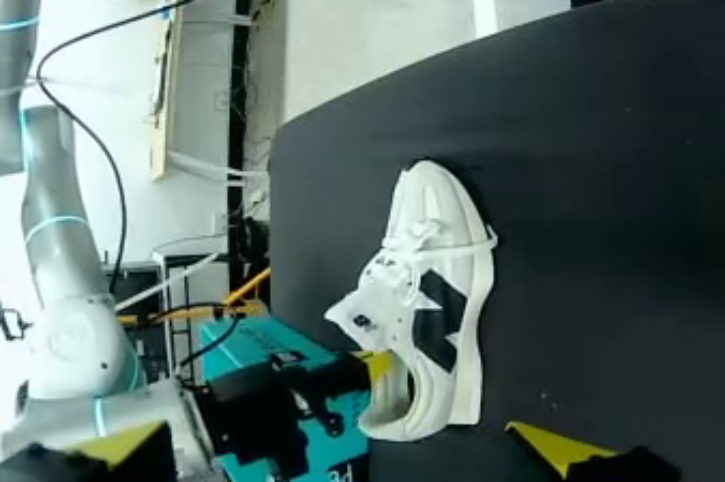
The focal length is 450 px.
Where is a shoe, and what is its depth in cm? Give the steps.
Location: (415, 305)
Opposite edges: (396, 440), (422, 161)
Span in pixels = sqrt((422 - 396)^2 + (440 - 161)^2) = 280 px
Actual span: about 28.0 cm
Depth = focal length * actual span / span in pixels = 450 * 28.0 / 280 = 45.0 cm
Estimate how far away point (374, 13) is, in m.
1.83
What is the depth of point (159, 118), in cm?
270.7
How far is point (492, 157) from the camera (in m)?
0.41
